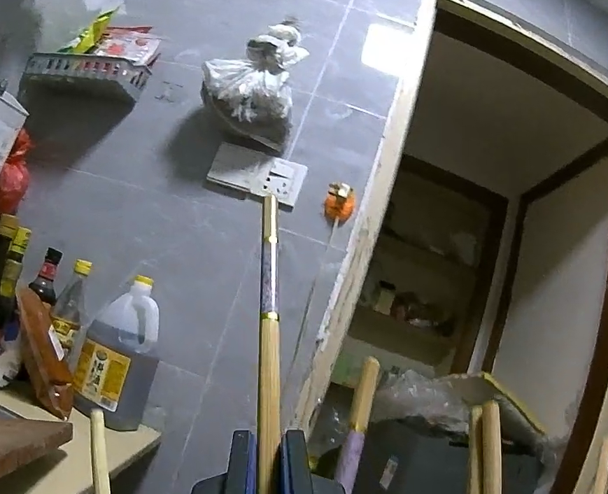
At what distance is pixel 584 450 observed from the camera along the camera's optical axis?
0.794 m

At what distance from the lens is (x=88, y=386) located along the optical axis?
0.612 metres

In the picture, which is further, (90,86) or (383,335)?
(383,335)

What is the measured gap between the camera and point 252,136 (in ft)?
2.571

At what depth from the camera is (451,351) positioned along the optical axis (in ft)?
6.772

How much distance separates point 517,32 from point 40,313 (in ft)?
4.271

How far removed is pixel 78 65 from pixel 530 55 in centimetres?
115.4

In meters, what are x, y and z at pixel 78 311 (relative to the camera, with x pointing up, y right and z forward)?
(-0.108, -0.423, 0.722)

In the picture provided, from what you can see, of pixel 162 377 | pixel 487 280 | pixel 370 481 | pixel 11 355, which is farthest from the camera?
pixel 487 280

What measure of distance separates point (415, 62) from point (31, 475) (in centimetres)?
103.2

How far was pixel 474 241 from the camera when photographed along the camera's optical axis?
2206 mm

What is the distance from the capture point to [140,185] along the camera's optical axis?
0.794 meters

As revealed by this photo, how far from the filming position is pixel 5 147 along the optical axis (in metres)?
0.675

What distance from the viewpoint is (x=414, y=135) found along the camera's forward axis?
2176 millimetres

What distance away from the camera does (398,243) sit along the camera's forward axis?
2.193 metres

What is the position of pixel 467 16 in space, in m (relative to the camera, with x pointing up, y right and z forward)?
(0.664, 0.460, 1.020)

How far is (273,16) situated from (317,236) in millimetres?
552

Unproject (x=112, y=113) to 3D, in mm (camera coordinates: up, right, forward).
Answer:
(305, -395, 830)

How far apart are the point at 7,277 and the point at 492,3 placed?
1.339m

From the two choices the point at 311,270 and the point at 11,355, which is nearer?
the point at 11,355

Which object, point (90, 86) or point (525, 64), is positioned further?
point (525, 64)

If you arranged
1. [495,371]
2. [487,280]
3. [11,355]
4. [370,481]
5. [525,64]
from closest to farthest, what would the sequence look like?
[11,355] → [525,64] → [370,481] → [495,371] → [487,280]

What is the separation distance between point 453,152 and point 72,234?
193.0 centimetres
